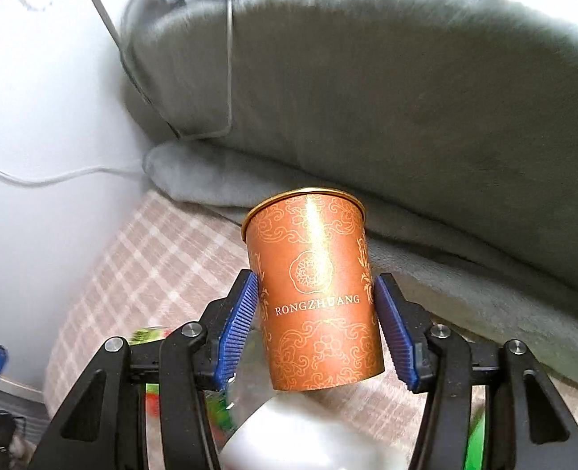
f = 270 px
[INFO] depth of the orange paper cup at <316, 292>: 4.1 inches
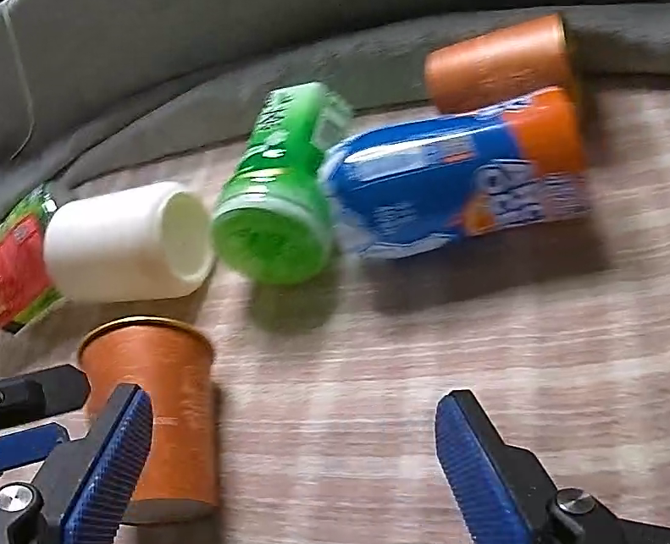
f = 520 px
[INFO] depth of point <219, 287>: 12.3 inches
